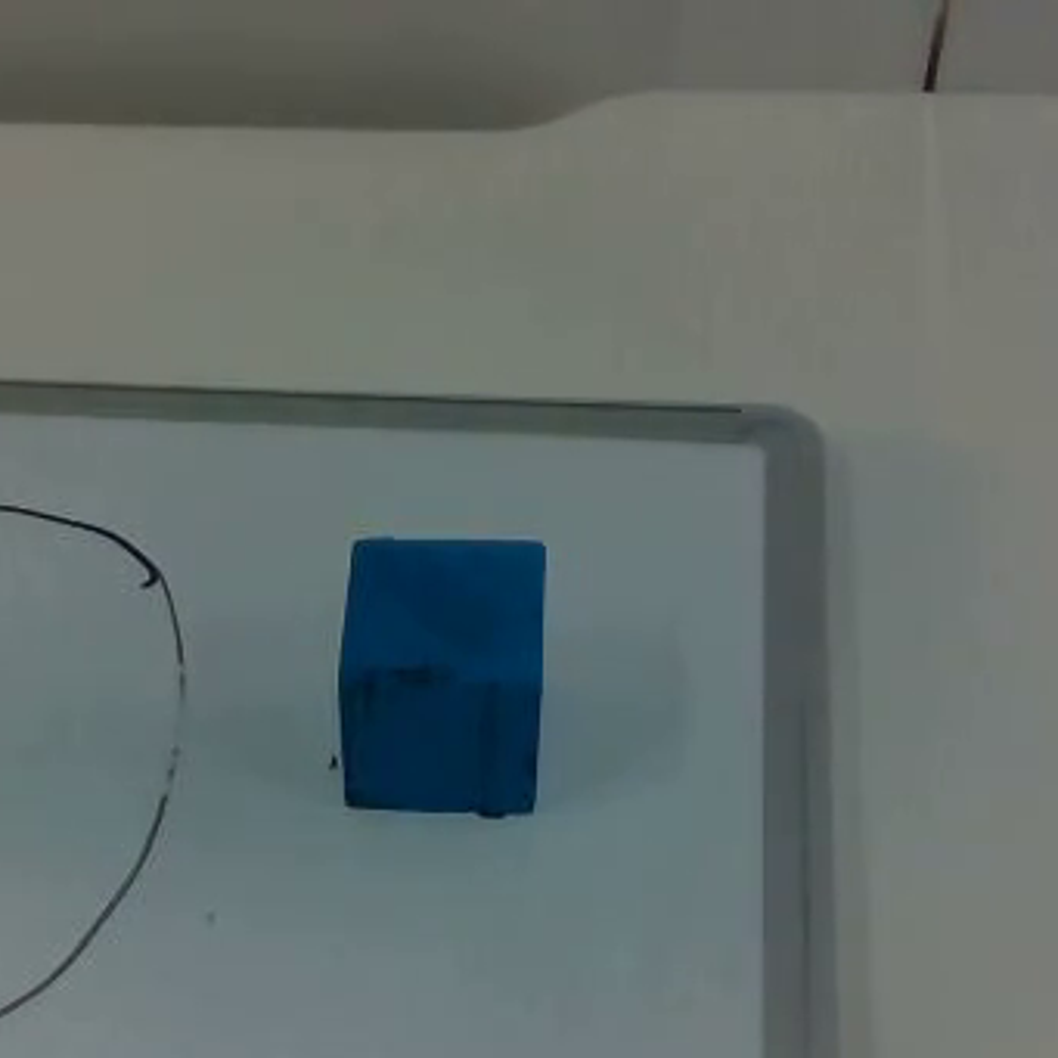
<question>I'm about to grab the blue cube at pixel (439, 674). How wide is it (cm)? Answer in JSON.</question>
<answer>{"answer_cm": 4.7}</answer>
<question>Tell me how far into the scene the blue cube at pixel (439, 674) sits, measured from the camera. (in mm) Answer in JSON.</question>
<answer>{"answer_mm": 436}</answer>
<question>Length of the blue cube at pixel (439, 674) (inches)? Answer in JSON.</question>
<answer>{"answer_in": 2.6}</answer>
